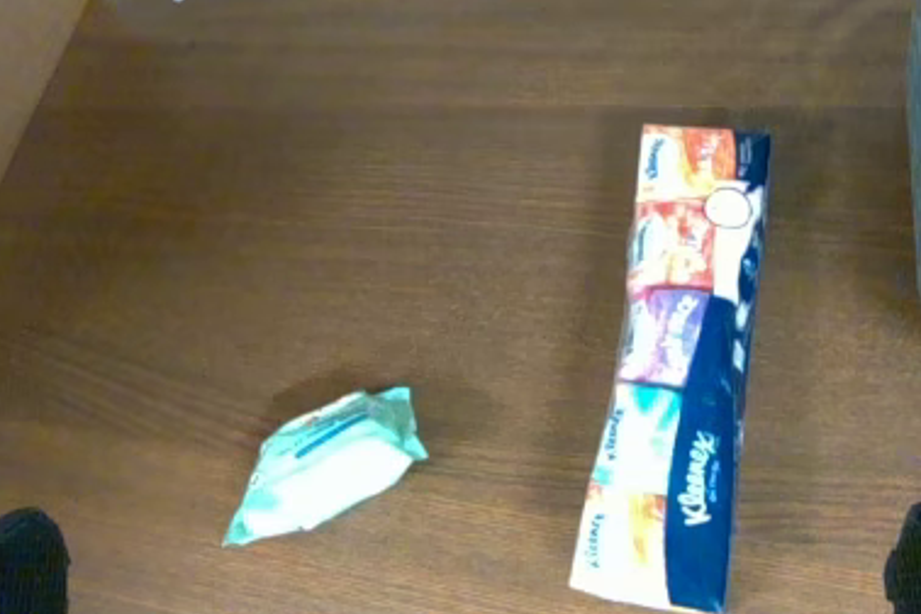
1. Is the pixel column number of the long Kleenex tissue pack higher than that of the image's centre column?
Yes.
2. Suppose a calibration error shifted a marker from the long Kleenex tissue pack to the teal wipes packet @ 342,451. In which direction is the shift, right or left?
Left.
